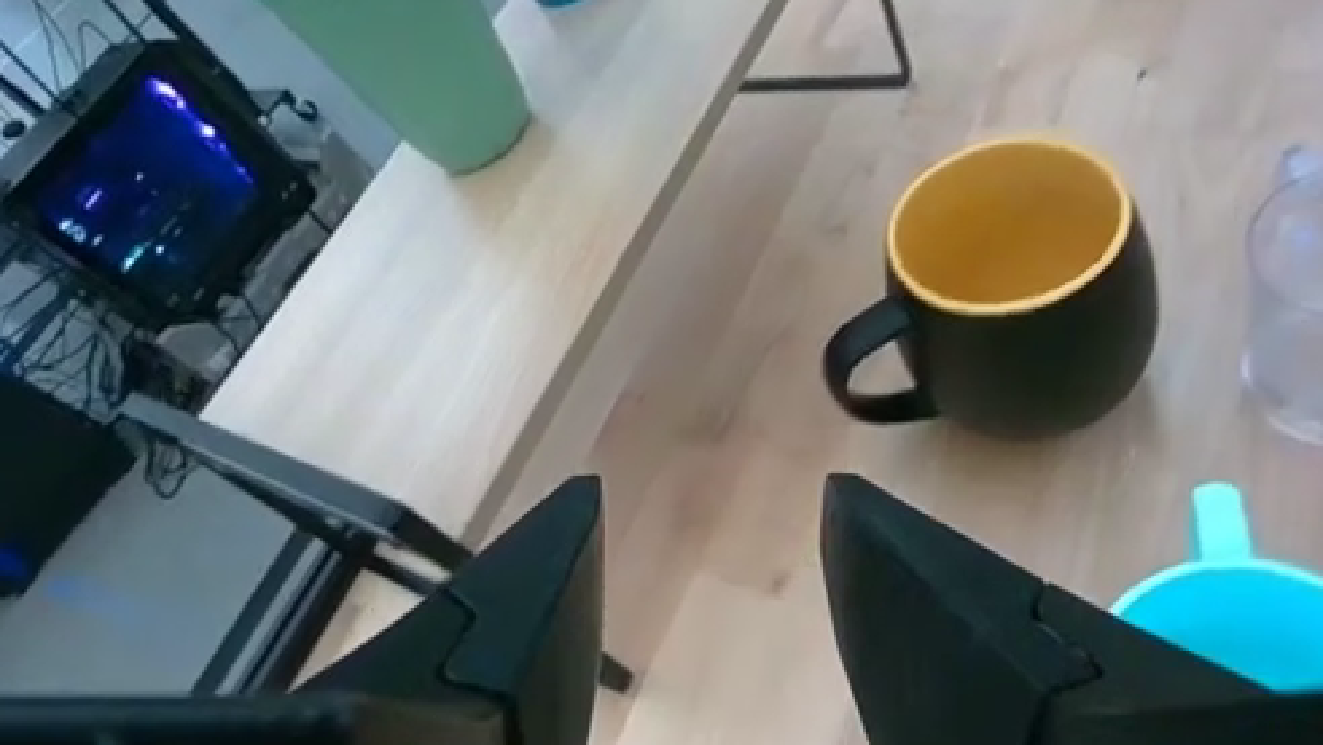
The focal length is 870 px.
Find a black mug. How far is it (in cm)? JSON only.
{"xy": [1020, 307], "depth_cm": 30.4}
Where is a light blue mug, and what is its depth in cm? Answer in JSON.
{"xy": [1265, 617], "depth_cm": 25.7}
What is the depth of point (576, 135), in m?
0.417
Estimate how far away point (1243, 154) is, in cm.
42.3
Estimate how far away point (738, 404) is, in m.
0.469
